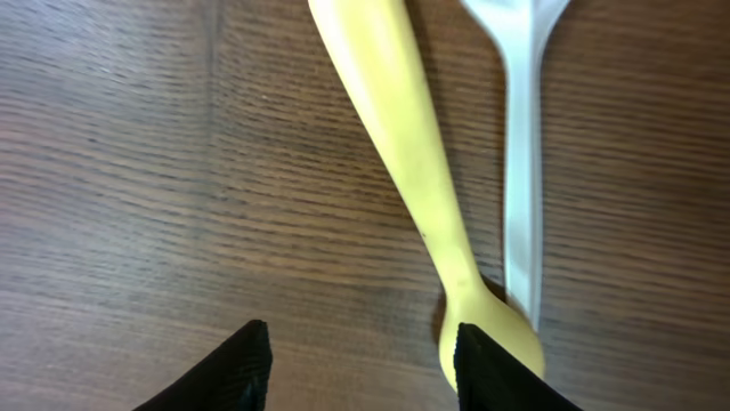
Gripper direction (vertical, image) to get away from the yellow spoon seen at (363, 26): down.
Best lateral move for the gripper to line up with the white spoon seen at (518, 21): right.
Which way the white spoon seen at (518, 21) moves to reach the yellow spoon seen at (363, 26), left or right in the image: left.
